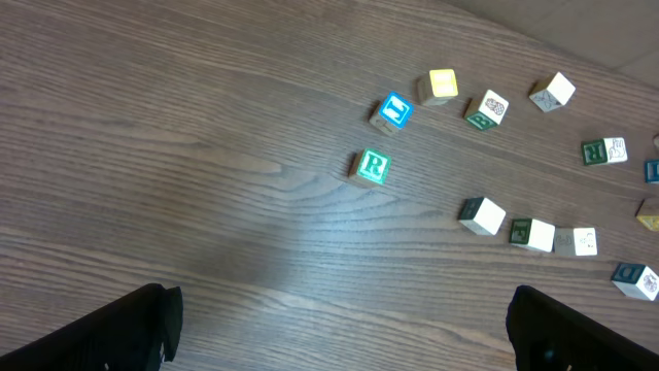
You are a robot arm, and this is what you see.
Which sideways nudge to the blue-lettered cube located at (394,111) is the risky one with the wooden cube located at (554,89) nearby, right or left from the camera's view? Right.
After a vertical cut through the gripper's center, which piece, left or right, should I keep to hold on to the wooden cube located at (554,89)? Right.
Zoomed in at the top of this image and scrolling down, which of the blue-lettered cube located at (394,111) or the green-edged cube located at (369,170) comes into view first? The blue-lettered cube.
